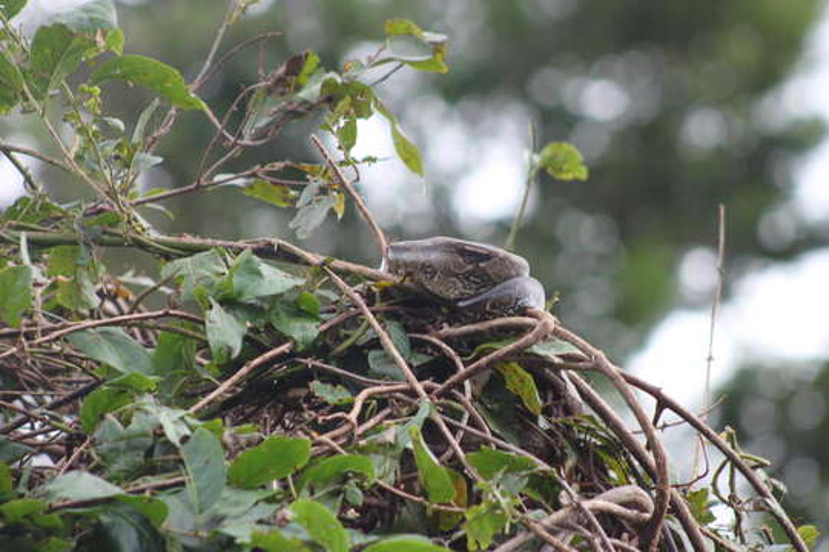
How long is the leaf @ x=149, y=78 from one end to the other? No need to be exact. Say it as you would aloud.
nine centimetres
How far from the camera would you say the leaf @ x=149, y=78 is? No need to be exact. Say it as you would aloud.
one hundred twelve centimetres
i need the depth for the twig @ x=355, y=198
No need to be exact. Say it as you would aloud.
one hundred nineteen centimetres
